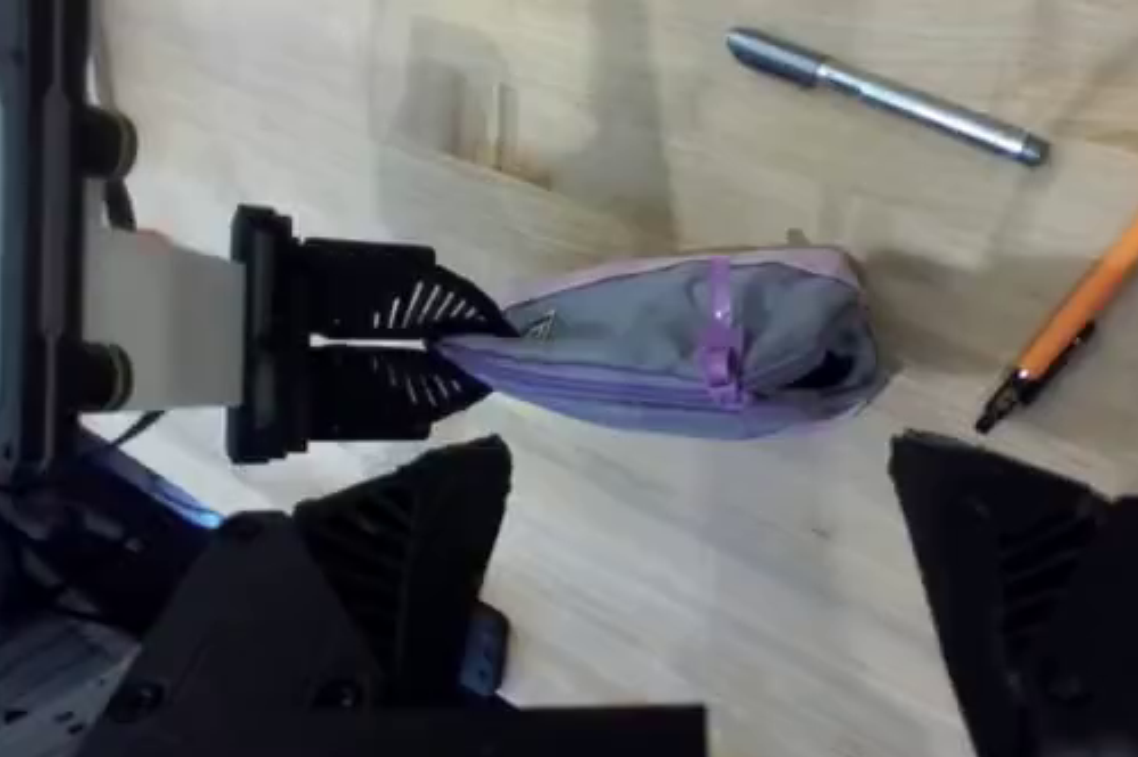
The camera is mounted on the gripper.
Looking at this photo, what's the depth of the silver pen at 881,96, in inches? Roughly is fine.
Approximately 13 inches

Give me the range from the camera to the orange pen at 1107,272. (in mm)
Approximately 321 millimetres

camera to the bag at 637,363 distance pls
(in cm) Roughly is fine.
Approximately 33 centimetres

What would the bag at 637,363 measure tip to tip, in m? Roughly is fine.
Approximately 0.19 metres

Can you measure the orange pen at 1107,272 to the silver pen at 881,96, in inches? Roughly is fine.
Approximately 4 inches

